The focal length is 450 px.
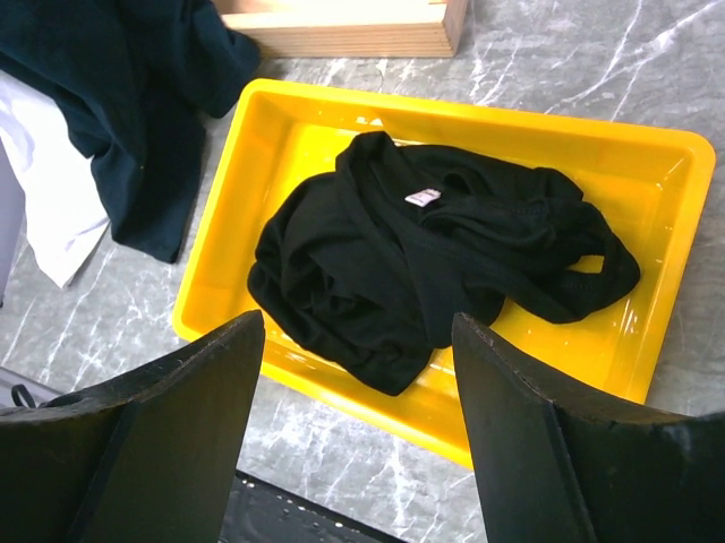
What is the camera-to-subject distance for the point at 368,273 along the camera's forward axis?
344mm

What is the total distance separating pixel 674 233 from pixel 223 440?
27.9 cm

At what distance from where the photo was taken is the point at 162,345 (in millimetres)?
490

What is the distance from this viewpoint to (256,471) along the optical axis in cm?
42.6

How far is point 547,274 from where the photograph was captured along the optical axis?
12.66 inches

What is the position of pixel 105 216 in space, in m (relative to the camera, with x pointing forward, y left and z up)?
(0.537, 0.323, 0.064)

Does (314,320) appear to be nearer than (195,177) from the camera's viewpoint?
Yes

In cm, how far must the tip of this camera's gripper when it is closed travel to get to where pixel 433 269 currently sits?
16.9

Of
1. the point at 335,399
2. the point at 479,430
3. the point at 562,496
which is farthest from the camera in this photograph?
the point at 335,399

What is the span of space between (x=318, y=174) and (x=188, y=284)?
6.13 inches

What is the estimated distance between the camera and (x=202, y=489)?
9.7cm

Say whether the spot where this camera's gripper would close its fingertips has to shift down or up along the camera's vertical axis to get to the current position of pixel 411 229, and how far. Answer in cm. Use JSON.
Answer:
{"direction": "up", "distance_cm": 4.7}

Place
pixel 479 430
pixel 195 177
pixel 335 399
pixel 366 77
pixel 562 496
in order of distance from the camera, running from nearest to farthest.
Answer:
1. pixel 562 496
2. pixel 479 430
3. pixel 335 399
4. pixel 366 77
5. pixel 195 177

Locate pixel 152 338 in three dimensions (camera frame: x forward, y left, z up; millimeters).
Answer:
(497, 246, -79)

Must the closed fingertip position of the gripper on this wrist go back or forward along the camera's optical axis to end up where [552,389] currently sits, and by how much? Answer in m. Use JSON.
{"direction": "back", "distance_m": 0.067}

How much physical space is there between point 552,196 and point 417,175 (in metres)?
0.105

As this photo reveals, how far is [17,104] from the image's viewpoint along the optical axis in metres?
0.497

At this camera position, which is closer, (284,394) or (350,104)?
(350,104)

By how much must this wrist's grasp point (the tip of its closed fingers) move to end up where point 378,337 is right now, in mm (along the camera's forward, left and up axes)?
(220, -12, -39)

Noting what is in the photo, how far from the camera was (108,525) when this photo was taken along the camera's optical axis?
0.068 m

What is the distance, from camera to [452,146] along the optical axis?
0.371 m

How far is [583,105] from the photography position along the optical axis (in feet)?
1.166

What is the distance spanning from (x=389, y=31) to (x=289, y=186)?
0.170 metres

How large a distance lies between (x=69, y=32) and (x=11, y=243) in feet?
1.398

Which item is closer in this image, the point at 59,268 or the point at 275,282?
the point at 275,282

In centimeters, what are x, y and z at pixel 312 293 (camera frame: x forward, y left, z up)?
(37.7, 5.0, -2.1)

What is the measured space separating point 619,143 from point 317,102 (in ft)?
0.787
